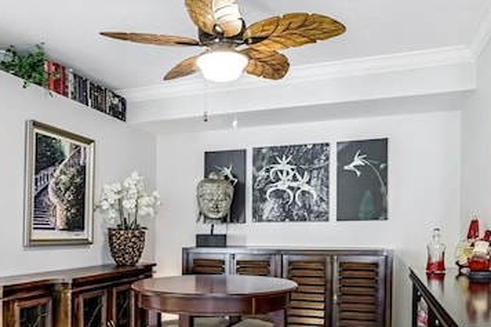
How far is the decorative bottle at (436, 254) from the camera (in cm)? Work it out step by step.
Opposite edges: (435, 228), (435, 274)
Physical span ≈ 29.6 cm
Span in pixels = 274 - 228 = 46 px
Focal length ≈ 430 px
Distance from the camera = focal length · physical span / span in pixels = 430 · 29.6 / 46 = 276.7 cm
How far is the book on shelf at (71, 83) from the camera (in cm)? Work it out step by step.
Opposite edges: (70, 67), (72, 99)
Physical span ≈ 26.5 cm
Span in pixels = √((72 - 70)² + (99 - 67)²) = 32 px
Distance from the camera = focal length · physical span / span in pixels = 430 · 26.5 / 32 = 356.1 cm
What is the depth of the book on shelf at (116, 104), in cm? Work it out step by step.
Opposite edges: (107, 90), (125, 121)
Physical span ≈ 34.7 cm
Span in pixels = √((125 - 107)² + (121 - 90)²) = 36 px
Distance from the camera = focal length · physical span / span in pixels = 430 · 34.7 / 36 = 414.5 cm
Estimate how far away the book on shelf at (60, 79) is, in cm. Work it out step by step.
Opposite edges: (59, 63), (59, 94)
Physical span ≈ 25.1 cm
Span in pixels = 94 - 63 = 31 px
Distance from the camera = focal length · physical span / span in pixels = 430 · 25.1 / 31 = 348.2 cm
